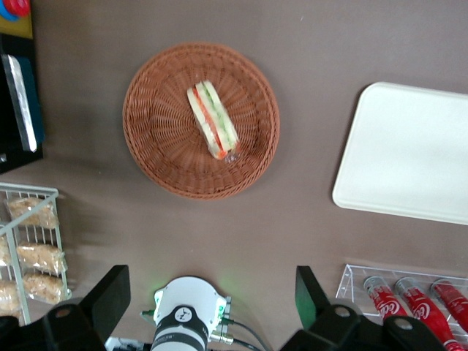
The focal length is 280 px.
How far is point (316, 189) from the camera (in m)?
0.623
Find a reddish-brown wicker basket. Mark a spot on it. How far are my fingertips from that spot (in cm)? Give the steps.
Where the fingertips would meet: at (214, 270), depth ≈ 16.3 cm
Reddish-brown wicker basket: at (166, 142), depth ≈ 58.5 cm
Ahead = object depth − fingertip depth = 58.5 − 16.3 = 42.2 cm
Right of the fingertips ≈ -13.2 cm
Down from the fingertips ≈ -12.7 cm
Distance = √(ahead² + right² + down²) = √(42.2² + (-13.2)² + (-12.7)²) = 46.0 cm
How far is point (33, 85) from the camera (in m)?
0.503
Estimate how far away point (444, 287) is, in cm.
67.1
